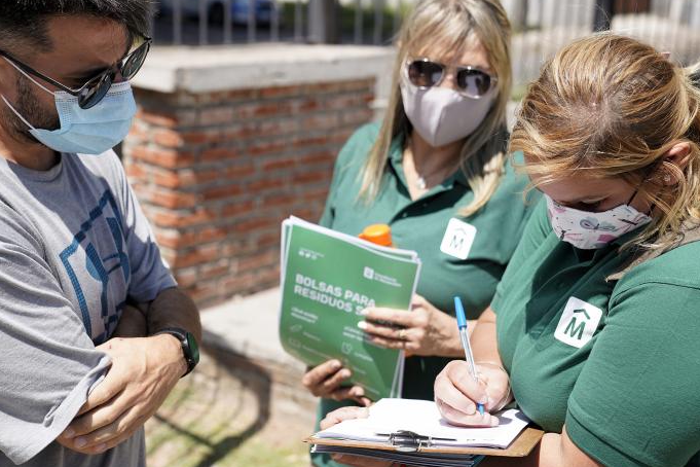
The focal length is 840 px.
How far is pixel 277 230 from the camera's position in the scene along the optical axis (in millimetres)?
5025

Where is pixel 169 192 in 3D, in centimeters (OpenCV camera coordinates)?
(-95, -21, 441)

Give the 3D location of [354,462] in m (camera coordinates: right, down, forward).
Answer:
(0.01, 0.47, 1.74)

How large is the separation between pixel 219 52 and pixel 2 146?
11.3 feet

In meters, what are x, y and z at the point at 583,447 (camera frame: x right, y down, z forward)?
(0.40, 0.37, 1.45)

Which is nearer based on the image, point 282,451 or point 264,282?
point 282,451

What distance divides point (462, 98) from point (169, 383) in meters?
1.11

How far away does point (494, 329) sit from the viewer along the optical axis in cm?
194

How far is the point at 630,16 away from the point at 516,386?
719 cm

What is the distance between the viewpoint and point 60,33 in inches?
65.0

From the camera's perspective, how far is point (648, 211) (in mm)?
1511

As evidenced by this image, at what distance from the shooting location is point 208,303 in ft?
15.7

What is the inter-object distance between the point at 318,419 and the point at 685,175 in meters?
1.47

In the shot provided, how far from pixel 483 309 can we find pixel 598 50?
0.94m

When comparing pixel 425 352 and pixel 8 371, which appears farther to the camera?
pixel 425 352

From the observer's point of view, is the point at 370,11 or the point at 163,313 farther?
the point at 370,11

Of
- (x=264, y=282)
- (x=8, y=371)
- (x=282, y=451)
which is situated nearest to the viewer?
(x=8, y=371)

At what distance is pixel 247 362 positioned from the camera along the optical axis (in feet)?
14.3

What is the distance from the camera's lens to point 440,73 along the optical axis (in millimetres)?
2375

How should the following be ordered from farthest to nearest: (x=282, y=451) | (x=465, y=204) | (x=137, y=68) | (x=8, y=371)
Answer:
(x=282, y=451), (x=465, y=204), (x=137, y=68), (x=8, y=371)

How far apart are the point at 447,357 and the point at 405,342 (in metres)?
0.20

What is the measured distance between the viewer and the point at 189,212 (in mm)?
4512

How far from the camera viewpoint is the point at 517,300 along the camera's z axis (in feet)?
5.81
